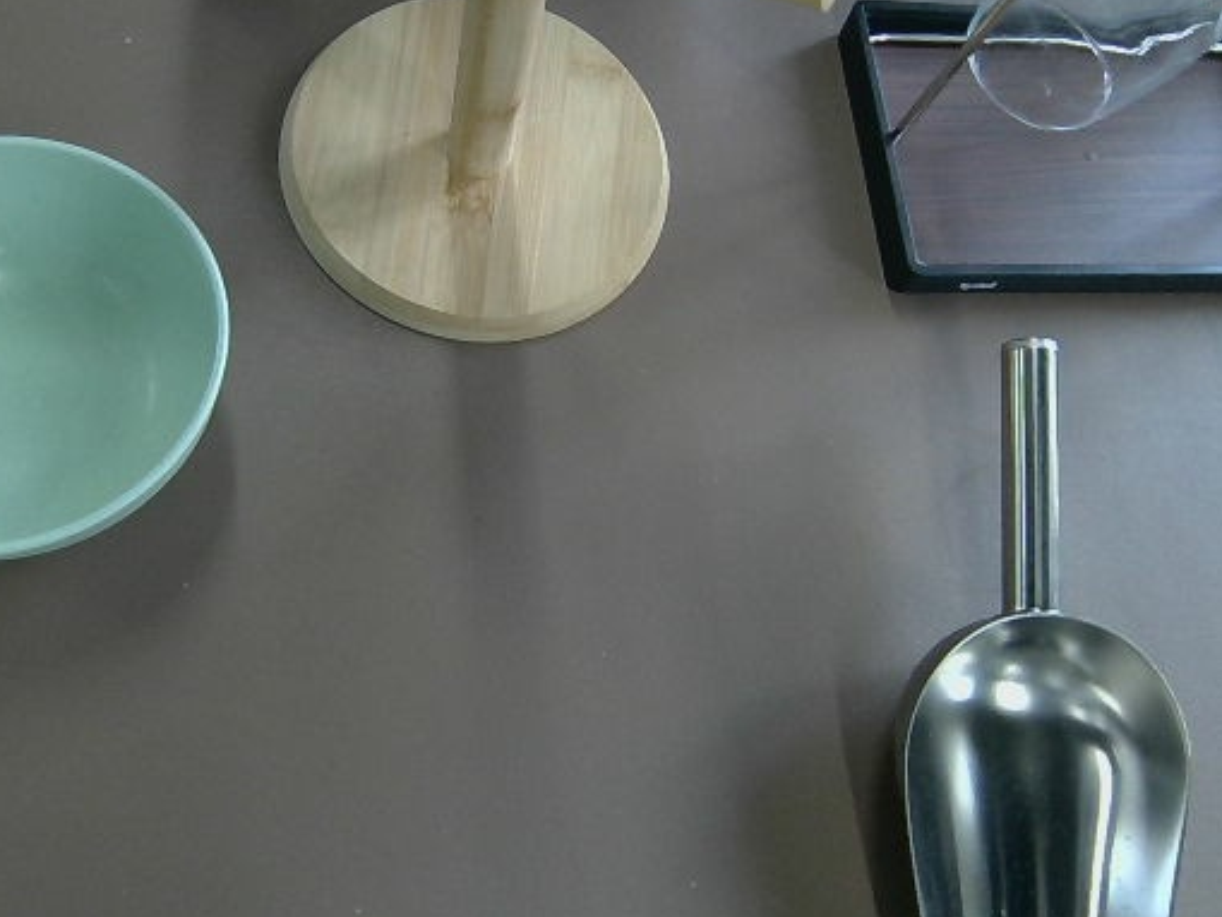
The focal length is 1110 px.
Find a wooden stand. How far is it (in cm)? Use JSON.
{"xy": [474, 159], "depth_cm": 40.5}
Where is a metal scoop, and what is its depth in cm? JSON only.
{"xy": [1043, 740], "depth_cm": 36.4}
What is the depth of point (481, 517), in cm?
38.5
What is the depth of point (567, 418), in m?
0.403
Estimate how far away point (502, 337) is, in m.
0.406
